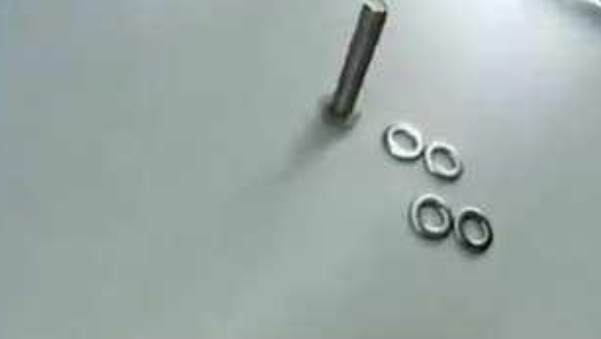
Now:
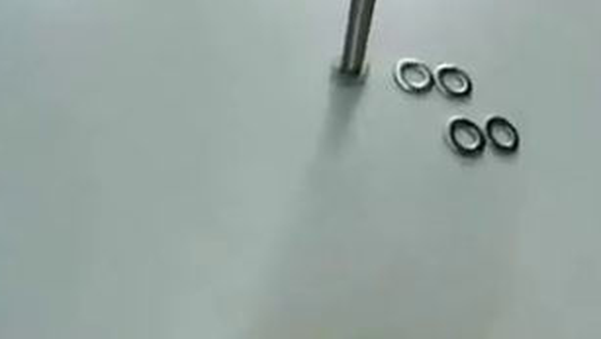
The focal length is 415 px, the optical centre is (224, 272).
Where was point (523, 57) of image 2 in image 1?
[532, 169]
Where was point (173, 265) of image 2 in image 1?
[84, 231]
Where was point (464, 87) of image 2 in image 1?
[454, 171]
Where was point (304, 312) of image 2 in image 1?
[184, 325]
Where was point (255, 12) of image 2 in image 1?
[276, 35]
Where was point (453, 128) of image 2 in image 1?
[422, 205]
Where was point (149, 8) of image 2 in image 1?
[185, 0]
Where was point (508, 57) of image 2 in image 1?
[515, 162]
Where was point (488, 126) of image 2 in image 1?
[462, 218]
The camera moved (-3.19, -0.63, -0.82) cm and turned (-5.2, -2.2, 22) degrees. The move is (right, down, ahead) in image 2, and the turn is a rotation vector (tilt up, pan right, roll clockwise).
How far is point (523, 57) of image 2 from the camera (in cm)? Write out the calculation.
In image 1: (532, 169)
Lens distortion: too large to triangulate
Estimated depth ≈ 15.4 cm
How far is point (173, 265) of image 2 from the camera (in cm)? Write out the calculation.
In image 1: (84, 231)
Lens distortion: too large to triangulate
Estimated depth ≈ 15.9 cm
